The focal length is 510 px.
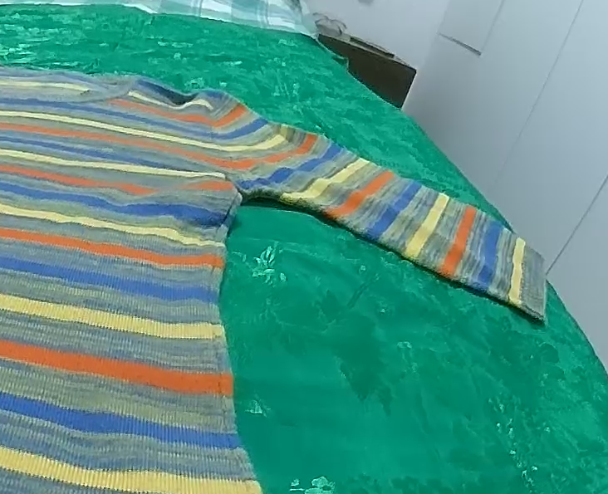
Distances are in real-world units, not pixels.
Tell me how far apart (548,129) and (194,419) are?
1479mm

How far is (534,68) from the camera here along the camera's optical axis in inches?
57.36

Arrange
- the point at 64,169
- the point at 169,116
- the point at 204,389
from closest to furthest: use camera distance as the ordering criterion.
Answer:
the point at 204,389 → the point at 64,169 → the point at 169,116

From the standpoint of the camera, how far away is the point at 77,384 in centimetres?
18.3

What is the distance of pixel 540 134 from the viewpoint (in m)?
1.402

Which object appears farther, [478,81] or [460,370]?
[478,81]

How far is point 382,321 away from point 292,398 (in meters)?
0.090

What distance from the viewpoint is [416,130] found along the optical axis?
0.693m

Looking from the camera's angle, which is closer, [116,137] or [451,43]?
[116,137]

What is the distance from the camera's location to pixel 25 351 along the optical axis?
18.6cm

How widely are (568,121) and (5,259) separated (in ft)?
4.794

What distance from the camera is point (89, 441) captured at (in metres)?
0.164

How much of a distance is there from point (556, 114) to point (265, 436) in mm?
1470

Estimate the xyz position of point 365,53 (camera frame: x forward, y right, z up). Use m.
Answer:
(1.677, 0.234, 0.675)

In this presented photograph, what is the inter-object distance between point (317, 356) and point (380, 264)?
0.116m

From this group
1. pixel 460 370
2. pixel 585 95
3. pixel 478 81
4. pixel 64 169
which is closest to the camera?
pixel 460 370

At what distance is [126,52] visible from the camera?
2.159ft

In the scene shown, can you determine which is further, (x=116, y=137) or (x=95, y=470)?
(x=116, y=137)

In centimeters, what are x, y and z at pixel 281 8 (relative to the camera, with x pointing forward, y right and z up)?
(139.6, -2.9, 71.0)

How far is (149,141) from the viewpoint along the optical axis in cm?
39.7

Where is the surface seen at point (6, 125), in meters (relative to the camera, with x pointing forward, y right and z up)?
(0.362, -0.233, 0.114)

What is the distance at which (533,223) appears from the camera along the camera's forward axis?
1372 mm

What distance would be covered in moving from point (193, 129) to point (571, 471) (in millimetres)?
388
